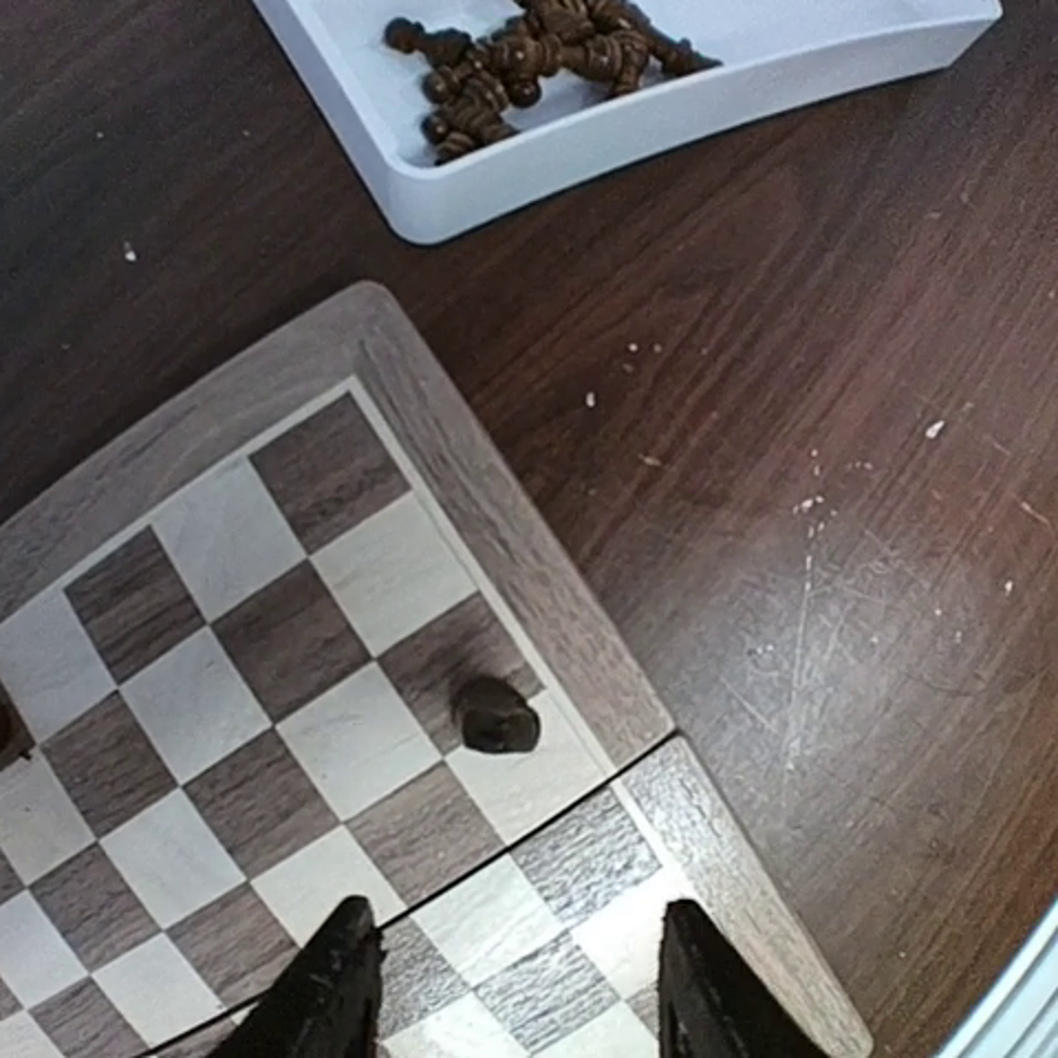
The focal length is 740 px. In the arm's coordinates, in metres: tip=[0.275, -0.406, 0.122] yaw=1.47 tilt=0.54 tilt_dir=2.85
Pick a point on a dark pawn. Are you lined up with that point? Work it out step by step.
Dark pawn: at (497, 721)
Spot straight below the gripper: (483, 799)
Offset right in the image ≈ -0.001 m
Offset up in the image ≈ 0.025 m
Image right, in the arm's axes = (cos(yaw), sin(yaw)) = (cos(1.47), sin(1.47)) = (0.101, 0.995)
Image up, in the arm's axes = (-sin(yaw), cos(yaw)) = (-0.995, 0.101)
Move = offset right × image right + offset up × image up = -0.001 × (0.101, 0.995) + 0.025 × (-0.995, 0.101) = (-0.025, 0.002) m
Goal = tip + move = (0.275, -0.406) + (-0.025, 0.002) = (0.250, -0.404) m
Length of the move = √((-0.025)² + 0.002²) = 0.025 m
Lined up (within 0.02 m)? 0.025 ≥ 0.02, so no
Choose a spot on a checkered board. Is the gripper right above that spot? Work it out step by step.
Checkered board: at (241, 759)
Spot straight below the gripper: (483, 799)
Offset right in the image ≈ -0.061 m
Offset up in the image ≈ 0.009 m
Image right, in the arm's axes = (cos(yaw), sin(yaw)) = (cos(1.47), sin(1.47)) = (0.101, 0.995)
Image up, in the arm's axes = (-sin(yaw), cos(yaw)) = (-0.995, 0.101)
Move = offset right × image right + offset up × image up = -0.061 × (0.101, 0.995) + 0.009 × (-0.995, 0.101) = (-0.015, -0.060) m
Goal = tip + move = (0.275, -0.406) + (-0.015, -0.060) = (0.260, -0.466) m
Length of the move = √((-0.015)² + (-0.060)²) = 0.062 m
Lined up (within 0.02 m)? 0.062 ≥ 0.02, so no
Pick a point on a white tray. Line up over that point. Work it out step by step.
White tray: at (790, 54)
Spot straight below the gripper: (483, 799)
Offset right in the image ≈ 0.091 m
Offset up in the image ≈ 0.218 m
Image right, in the arm's axes = (cos(yaw), sin(yaw)) = (cos(1.47), sin(1.47)) = (0.101, 0.995)
Image up, in the arm's axes = (-sin(yaw), cos(yaw)) = (-0.995, 0.101)
Move = offset right × image right + offset up × image up = 0.091 × (0.101, 0.995) + 0.218 × (-0.995, 0.101) = (-0.208, 0.113) m
Goal = tip + move = (0.275, -0.406) + (-0.208, 0.113) = (0.067, -0.293) m
Length of the move = √((-0.208)² + 0.113²) = 0.237 m
Lined up already (within 0.02 m)? 0.237 ≥ 0.02, so no
